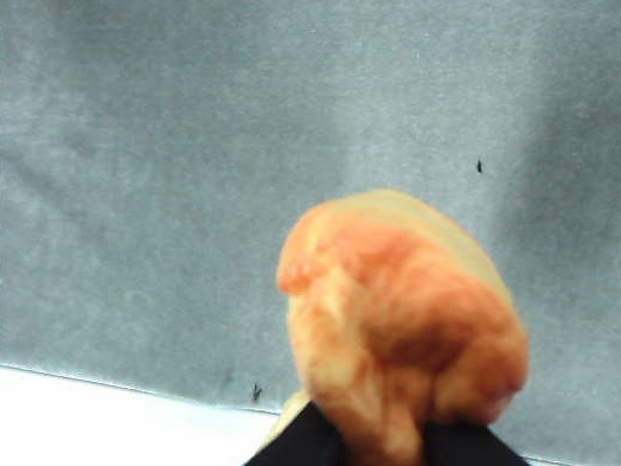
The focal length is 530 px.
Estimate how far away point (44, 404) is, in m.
0.323
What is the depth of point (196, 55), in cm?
28.7
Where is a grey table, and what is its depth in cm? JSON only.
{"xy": [173, 141], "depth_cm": 29.3}
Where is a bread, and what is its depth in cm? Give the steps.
Pixel: (397, 320)
Edges: (308, 393), (512, 306)
Size in the image = √((512 − 308)² + (393 − 306)²) = 222 px
Physical size ≈ 3.8 cm
Distance = focal length × physical size / size in the image = 530 × 3.8 / 222 = 9.1 cm
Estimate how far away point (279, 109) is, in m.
0.274
